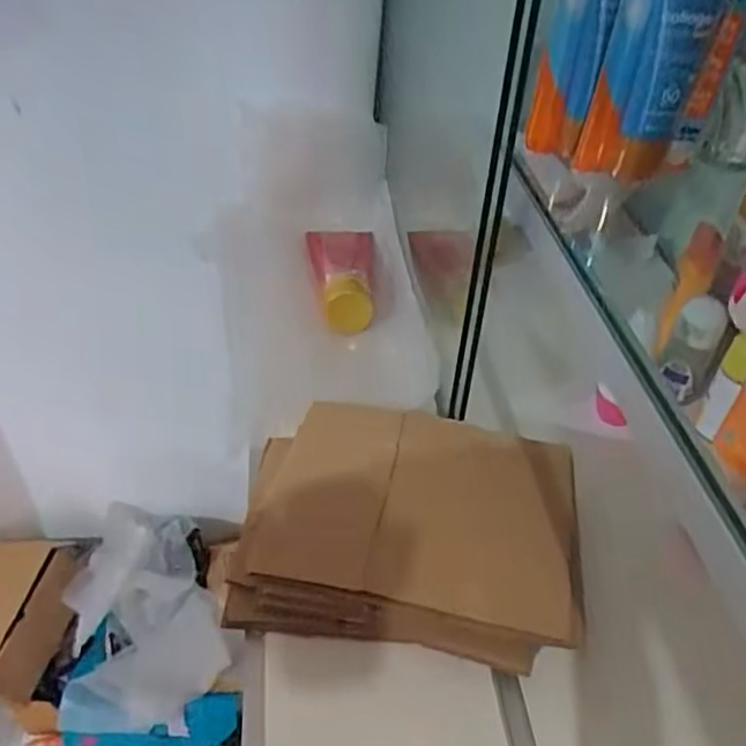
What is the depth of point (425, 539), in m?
0.468
